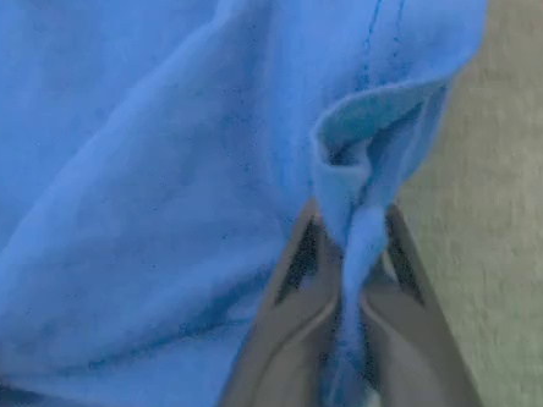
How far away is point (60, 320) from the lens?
11.6 centimetres

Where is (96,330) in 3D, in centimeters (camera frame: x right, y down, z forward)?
(-3.1, 2.2, 11.6)

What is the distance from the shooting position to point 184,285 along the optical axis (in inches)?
4.55

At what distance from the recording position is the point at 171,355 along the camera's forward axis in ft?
0.386

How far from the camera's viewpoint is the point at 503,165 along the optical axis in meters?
0.122

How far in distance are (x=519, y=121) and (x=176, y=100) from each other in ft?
0.233

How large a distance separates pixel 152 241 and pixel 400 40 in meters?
0.059

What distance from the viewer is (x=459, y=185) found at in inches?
4.90

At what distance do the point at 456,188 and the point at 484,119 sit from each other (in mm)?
16

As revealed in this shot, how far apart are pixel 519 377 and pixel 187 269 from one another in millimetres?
67

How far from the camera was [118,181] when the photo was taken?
0.118 meters

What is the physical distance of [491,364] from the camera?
119 mm

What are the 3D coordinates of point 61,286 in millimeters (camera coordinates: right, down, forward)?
(-37, 14, 116)

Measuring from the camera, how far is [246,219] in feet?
0.384

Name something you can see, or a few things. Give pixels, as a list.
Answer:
- stitched leg hem (355,248)
